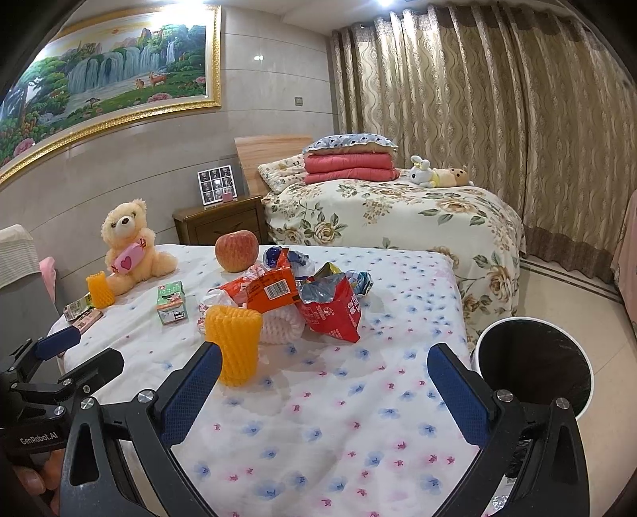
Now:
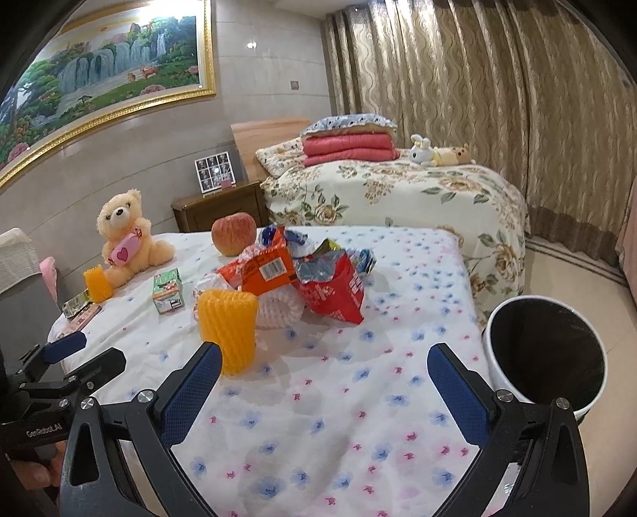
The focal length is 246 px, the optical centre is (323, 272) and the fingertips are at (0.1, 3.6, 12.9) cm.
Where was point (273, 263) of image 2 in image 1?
[278, 284]
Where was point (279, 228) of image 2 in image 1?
[283, 250]
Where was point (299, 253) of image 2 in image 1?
[300, 273]
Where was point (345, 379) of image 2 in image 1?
[341, 393]
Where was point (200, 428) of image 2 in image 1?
[204, 434]
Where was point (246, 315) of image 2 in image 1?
[250, 331]
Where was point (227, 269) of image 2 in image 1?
[231, 286]
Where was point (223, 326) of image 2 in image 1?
[229, 341]
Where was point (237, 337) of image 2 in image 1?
[241, 352]
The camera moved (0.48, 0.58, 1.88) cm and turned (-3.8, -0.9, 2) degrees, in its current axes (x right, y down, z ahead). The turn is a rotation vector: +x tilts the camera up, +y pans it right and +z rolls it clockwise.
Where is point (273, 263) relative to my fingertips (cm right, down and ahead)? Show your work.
Match in image 1: (278, 284)
Lens distortion: small
Corrected for the turn = (278, 284) rotated by (3.8, 0.9, -2) degrees = (282, 269)
Shift in x = 282 − 273 = 9 px, too small to triangulate
Estimated depth ≈ 23.4 cm
Right of the camera = (x − centre x) × depth ÷ focal length = (273 − 323) × 23.4 ÷ 246 = -4.8 cm
Down from the camera = (y − centre y) × depth ÷ focal length = (263 − 272) × 23.4 ÷ 246 = -0.9 cm
From the fingertips = (right, down, depth) − fingertips = (-4.8, -0.9, 23.4) − (0.1, 3.6, 12.9) = (-4.9, -4.5, 10.5) cm
Between the fingers? no
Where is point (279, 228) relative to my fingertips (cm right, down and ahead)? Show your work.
Match in image 1: (283, 250)
Lens distortion: small
Corrected for the turn = (283, 250) rotated by (3.8, 0.9, -2) degrees = (286, 235)
Shift in x = 286 − 279 = 7 px, too small to triangulate
Estimated depth ≈ 26.5 cm
Right of the camera ≈ -4.8 cm
Down from the camera ≈ -4.9 cm
From the fingertips = (right, down, depth) − fingertips = (-4.8, -4.9, 26.5) − (0.1, 3.6, 12.9) = (-4.9, -8.5, 13.6) cm
Between the fingers? no
